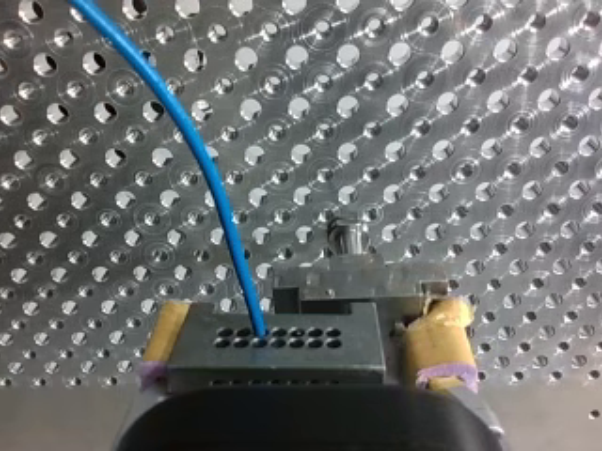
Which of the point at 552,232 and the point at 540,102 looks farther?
the point at 552,232

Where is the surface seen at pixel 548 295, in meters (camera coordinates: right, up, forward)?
(0.120, -0.034, 0.274)

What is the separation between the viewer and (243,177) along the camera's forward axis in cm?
24.9

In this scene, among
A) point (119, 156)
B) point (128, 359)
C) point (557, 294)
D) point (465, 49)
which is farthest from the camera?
point (128, 359)

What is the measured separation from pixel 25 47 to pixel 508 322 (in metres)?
0.249

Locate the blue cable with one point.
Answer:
(194, 138)

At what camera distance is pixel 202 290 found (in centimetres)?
27.9

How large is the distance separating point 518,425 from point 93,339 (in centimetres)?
23.8

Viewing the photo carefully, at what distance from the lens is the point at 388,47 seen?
22.1cm

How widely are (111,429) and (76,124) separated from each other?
0.608ft

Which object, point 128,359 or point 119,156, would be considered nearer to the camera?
point 119,156

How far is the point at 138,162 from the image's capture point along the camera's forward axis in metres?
0.247

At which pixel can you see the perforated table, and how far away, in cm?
[514, 141], 23.7 cm

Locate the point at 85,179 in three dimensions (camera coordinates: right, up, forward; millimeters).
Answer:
(-95, 20, 252)

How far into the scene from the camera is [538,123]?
232 mm

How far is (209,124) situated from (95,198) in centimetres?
6.5

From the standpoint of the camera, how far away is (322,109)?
23.3cm

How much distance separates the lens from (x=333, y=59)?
223mm

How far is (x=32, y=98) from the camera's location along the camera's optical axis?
0.235 meters

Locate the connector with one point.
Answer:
(273, 344)
